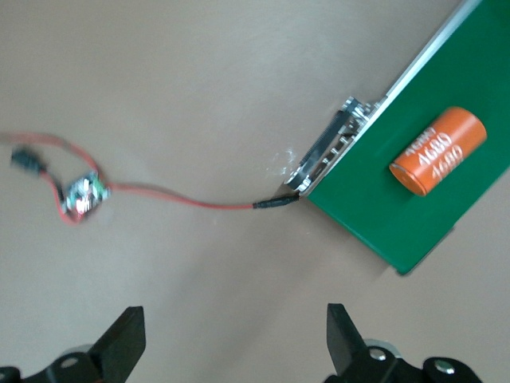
The lateral offset of the orange cylinder at 452,137 from the gripper fingertips is 7.9 inches right.
Along where the gripper points, the separation between its tips and the orange cylinder at 452,137 is 5.7 inches.
On the wrist cam picture, the orange cylinder at 452,137 is away from where the fingers aim, vertically, by 4.2 inches up.
